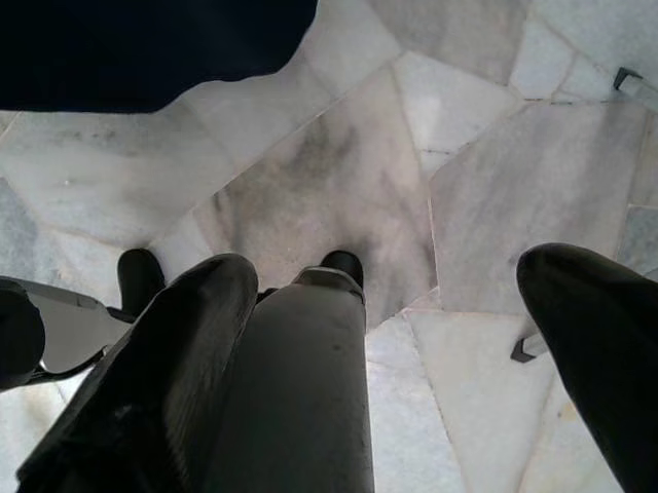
viewer distance to the surface at column 550, row 32: 22.3 inches
viewer distance to the surface at column 550, row 98: 22.6 inches
viewer distance to the surface at column 477, row 205: 23.2 inches
viewer distance to the surface at column 217, row 163: 23.9 inches
viewer distance to the surface at column 217, row 151: 23.8 inches
viewer distance to the surface at column 610, row 125: 22.4 inches
